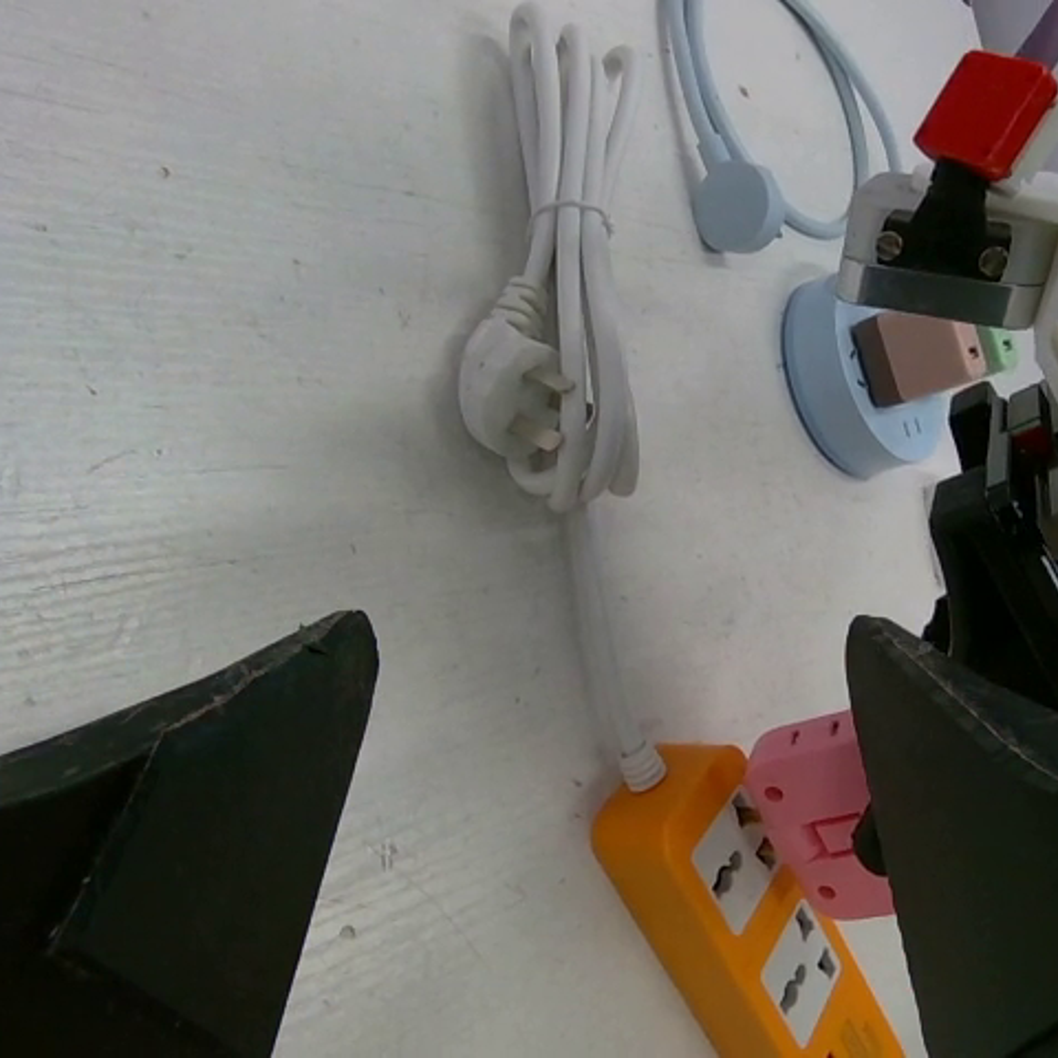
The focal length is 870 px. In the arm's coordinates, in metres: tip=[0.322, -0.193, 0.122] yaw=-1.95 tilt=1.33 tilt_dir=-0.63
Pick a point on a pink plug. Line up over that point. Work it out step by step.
Pink plug: at (810, 787)
Where the gripper would land: (321, 698)
Error right in the image ≈ 0.130 m
Error up in the image ≈ -0.017 m
Image right, in the arm's axes = (cos(yaw), sin(yaw)) = (cos(-1.95), sin(-1.95)) = (-0.370, -0.929)
Image up, in the arm's axes = (-sin(yaw), cos(yaw)) = (0.929, -0.370)
Move = error right · image right + error up · image up = 0.130 · (-0.370, -0.929) + (-0.017) · (0.929, -0.370) = (-0.064, -0.114) m
Target = tip + move = (0.322, -0.193) + (-0.064, -0.114) = (0.258, -0.307) m
Distance to move = √((-0.064)² + (-0.114)²) = 0.131 m
Lined up already (within 0.02 m)? 0.131 ≥ 0.02, so no
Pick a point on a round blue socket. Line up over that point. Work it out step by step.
Round blue socket: at (867, 439)
Where the gripper would land: (321, 698)
Error right in the image ≈ 0.226 m
Error up in the image ≈ 0.141 m
Image right, in the arm's axes = (cos(yaw), sin(yaw)) = (cos(-1.95), sin(-1.95)) = (-0.370, -0.929)
Image up, in the arm's axes = (-sin(yaw), cos(yaw)) = (0.929, -0.370)
Move = error right · image right + error up · image up = 0.226 · (-0.370, -0.929) + 0.141 · (0.929, -0.370) = (0.047, -0.262) m
Target = tip + move = (0.322, -0.193) + (0.047, -0.262) = (0.369, -0.455) m
Distance to move = √(0.047² + (-0.262)²) = 0.266 m
Lined up already (within 0.02 m)? 0.266 ≥ 0.02, so no
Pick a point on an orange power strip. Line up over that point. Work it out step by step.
Orange power strip: at (765, 970)
Where the gripper would land: (321, 698)
Error right in the image ≈ 0.144 m
Error up in the image ≈ -0.072 m
Image right, in the arm's axes = (cos(yaw), sin(yaw)) = (cos(-1.95), sin(-1.95)) = (-0.370, -0.929)
Image up, in the arm's axes = (-sin(yaw), cos(yaw)) = (0.929, -0.370)
Move = error right · image right + error up · image up = 0.144 · (-0.370, -0.929) + (-0.072) · (0.929, -0.370) = (-0.120, -0.107) m
Target = tip + move = (0.322, -0.193) + (-0.120, -0.107) = (0.202, -0.300) m
Distance to move = √((-0.120)² + (-0.107)²) = 0.161 m
Lined up already (within 0.02 m)? 0.161 ≥ 0.02, so no
